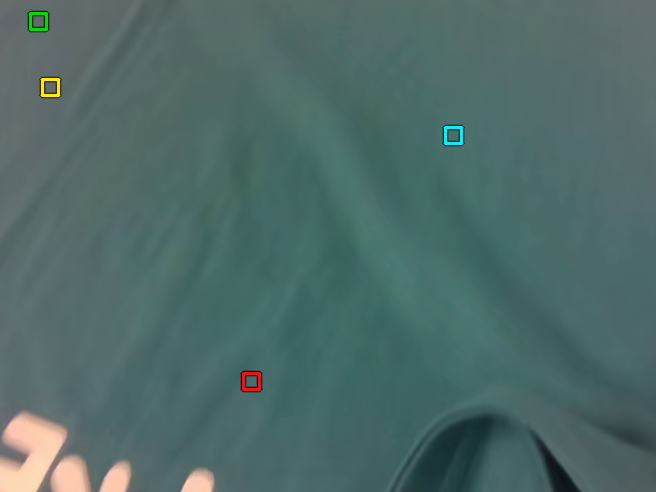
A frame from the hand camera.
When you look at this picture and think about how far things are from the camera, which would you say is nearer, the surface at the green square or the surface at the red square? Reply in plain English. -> Between the surface at the green square and the surface at the red square, the one that comes first in depth is the surface at the red square.
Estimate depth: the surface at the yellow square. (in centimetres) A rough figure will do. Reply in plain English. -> The depth of the surface at the yellow square is 49 cm.
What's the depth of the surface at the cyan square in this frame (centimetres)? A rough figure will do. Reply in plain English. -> In this image, the depth of the surface at the cyan square is roughly 37 cm.
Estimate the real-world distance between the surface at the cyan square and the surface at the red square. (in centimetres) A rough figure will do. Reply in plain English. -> The Euclidean distance from the surface at the cyan square to the surface at the red square measures 15 cm.
